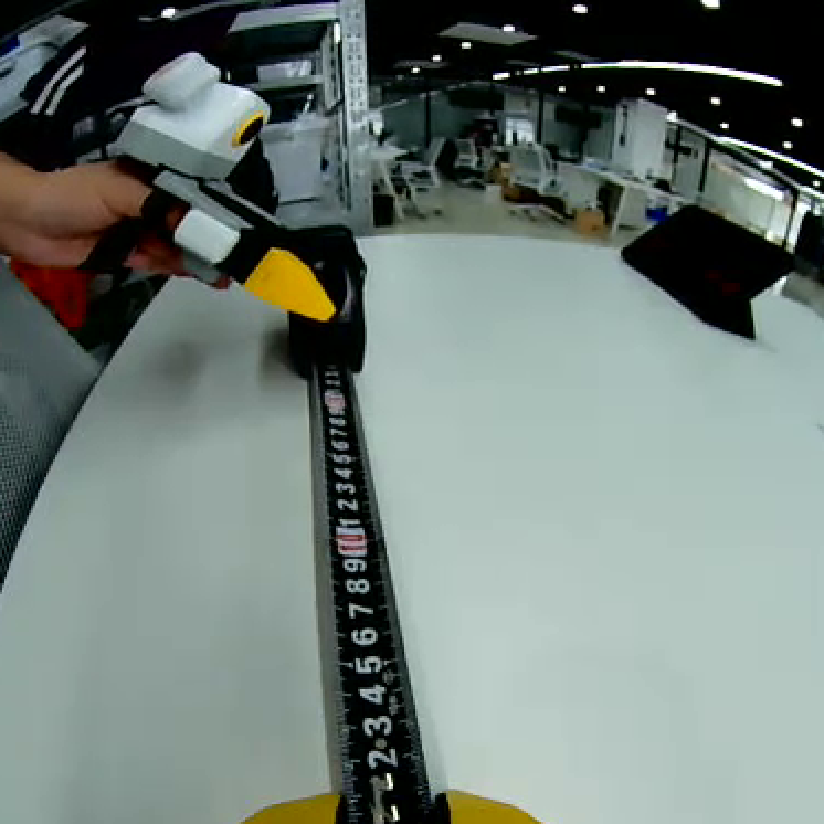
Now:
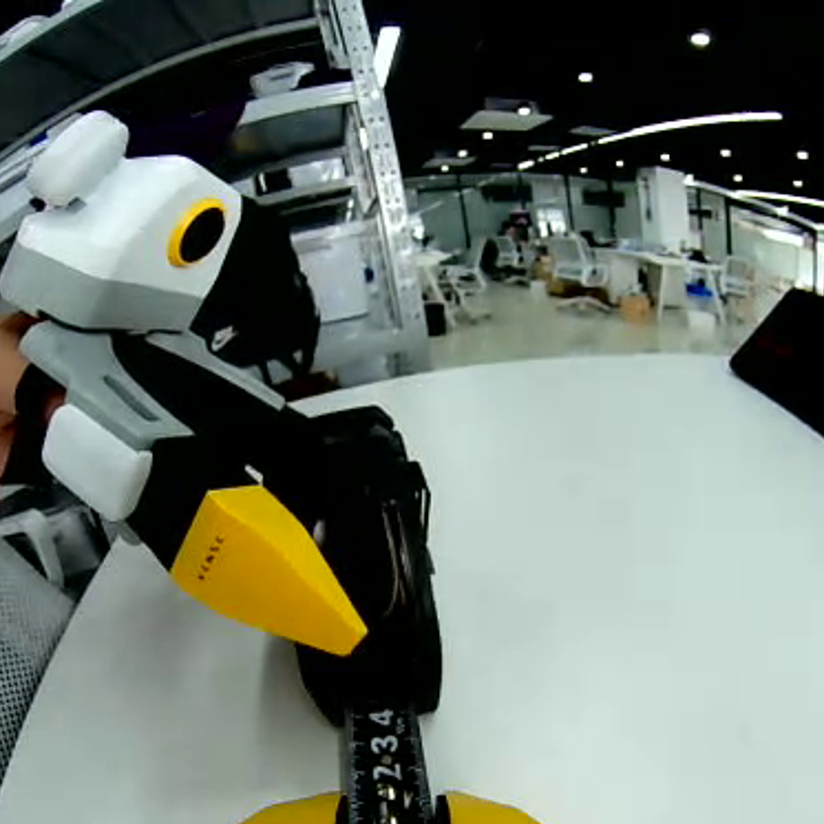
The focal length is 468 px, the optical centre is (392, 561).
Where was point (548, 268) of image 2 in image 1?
[507, 174]
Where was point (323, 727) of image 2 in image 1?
[295, 386]
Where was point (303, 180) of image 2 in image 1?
[270, 75]
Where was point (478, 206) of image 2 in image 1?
[443, 108]
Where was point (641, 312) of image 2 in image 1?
[594, 226]
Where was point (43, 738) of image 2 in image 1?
[90, 431]
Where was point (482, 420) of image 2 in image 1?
[406, 264]
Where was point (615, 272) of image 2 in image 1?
[574, 186]
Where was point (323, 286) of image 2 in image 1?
[282, 171]
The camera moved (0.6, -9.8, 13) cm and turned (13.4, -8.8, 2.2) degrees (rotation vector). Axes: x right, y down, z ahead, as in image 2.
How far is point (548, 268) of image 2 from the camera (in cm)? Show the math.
Match in image 1: (507, 174)
Lens distortion: too large to triangulate
Depth by eye ~ 381.1 cm
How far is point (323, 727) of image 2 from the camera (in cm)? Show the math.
Match in image 1: (295, 386)
Lens distortion: too large to triangulate
Depth by eye ~ 15.7 cm
